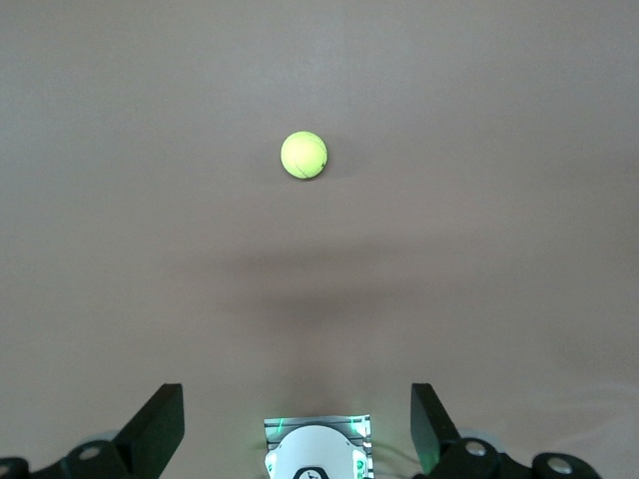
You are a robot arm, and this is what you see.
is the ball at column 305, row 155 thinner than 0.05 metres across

no

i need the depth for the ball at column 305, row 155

approximately 21.0 inches

